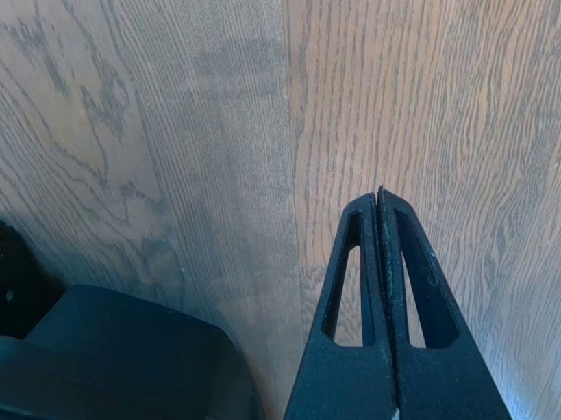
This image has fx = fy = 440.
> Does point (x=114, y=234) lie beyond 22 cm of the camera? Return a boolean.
true
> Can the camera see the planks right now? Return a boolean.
true
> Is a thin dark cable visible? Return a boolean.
false
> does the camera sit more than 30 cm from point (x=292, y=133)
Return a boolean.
true
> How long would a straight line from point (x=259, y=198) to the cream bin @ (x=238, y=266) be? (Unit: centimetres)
I can't tell, because I don't see any cream bin.
